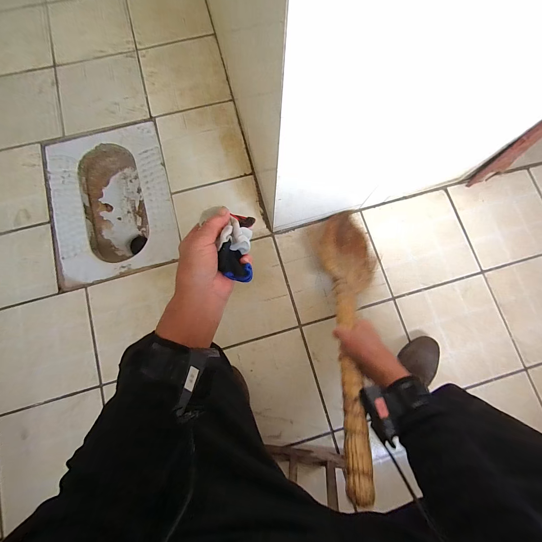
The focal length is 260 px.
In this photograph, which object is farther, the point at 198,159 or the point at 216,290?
the point at 198,159

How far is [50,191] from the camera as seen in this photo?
896 millimetres

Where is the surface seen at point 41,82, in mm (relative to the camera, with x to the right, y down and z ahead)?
(-852, -699, 964)

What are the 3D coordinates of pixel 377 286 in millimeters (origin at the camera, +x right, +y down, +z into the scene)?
(338, 48, 821)

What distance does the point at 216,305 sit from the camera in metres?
0.331

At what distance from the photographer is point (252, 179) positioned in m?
0.904

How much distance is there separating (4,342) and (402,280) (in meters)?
1.260

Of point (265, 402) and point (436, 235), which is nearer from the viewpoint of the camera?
point (265, 402)

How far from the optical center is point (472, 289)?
83.1cm

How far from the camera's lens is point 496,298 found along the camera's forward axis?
0.832 metres

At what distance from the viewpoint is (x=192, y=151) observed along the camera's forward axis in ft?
3.028

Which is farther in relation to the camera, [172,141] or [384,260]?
[172,141]

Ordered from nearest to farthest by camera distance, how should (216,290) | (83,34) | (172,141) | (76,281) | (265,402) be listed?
1. (216,290)
2. (265,402)
3. (76,281)
4. (172,141)
5. (83,34)

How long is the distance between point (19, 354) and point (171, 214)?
2.068 ft

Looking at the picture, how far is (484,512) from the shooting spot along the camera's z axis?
30.3 cm

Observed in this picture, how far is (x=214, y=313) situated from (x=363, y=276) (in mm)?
527

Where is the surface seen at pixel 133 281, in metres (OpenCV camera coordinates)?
(-0.443, 0.033, 0.836)

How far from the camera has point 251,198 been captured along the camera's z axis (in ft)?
2.920

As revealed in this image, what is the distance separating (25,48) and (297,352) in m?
1.517

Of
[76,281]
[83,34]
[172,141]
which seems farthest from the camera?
[83,34]

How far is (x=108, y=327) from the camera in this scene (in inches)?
32.28

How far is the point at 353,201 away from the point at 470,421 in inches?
24.69

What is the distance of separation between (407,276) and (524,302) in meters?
0.381
